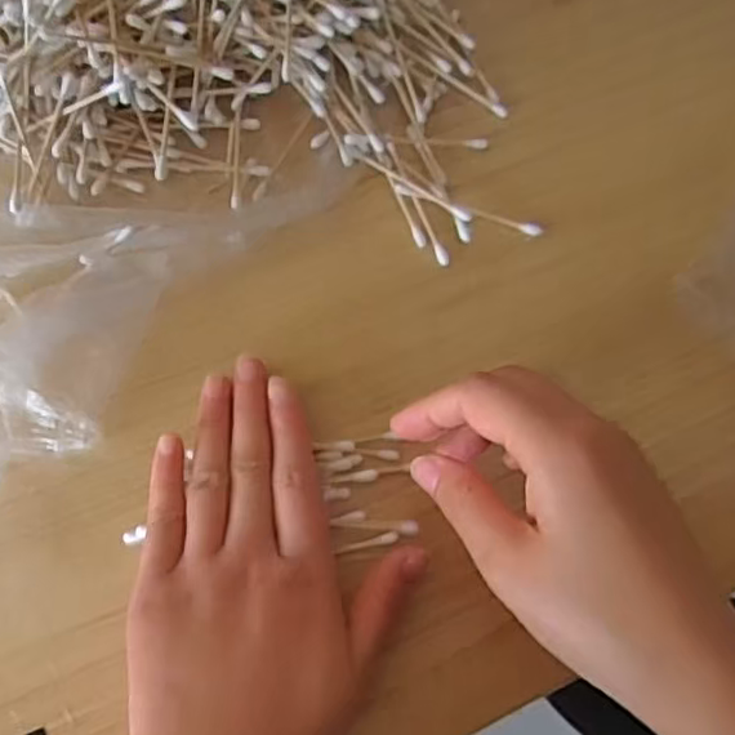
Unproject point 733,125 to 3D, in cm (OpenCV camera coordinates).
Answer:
(18.4, -12.2, 39.0)

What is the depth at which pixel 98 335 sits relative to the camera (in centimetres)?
34.7

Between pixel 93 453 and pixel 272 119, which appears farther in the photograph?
pixel 272 119

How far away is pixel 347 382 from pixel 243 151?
4.94 inches

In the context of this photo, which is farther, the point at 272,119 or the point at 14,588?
the point at 272,119

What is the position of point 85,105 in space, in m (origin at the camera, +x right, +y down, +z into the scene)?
(-0.126, -0.117, 0.346)

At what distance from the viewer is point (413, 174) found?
1.226ft

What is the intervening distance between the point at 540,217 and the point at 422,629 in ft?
0.642

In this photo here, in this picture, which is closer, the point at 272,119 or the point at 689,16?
the point at 272,119

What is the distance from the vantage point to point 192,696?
0.264 m

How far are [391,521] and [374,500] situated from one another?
1.1 centimetres

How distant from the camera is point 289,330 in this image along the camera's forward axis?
1.155 feet

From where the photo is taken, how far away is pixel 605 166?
378 mm

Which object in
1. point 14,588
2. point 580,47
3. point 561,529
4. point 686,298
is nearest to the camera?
point 561,529

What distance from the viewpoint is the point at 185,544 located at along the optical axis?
0.302 metres

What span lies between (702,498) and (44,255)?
30.9 cm

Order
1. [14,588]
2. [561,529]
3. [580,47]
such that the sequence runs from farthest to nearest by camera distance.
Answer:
[580,47]
[14,588]
[561,529]

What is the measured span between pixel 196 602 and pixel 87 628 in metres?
0.061

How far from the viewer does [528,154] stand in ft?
1.253

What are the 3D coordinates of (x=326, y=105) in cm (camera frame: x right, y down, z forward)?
(-2.0, -12.8, 37.7)

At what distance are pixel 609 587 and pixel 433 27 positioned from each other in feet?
0.970

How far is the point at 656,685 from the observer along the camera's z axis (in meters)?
0.223

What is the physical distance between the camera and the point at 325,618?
0.286 meters
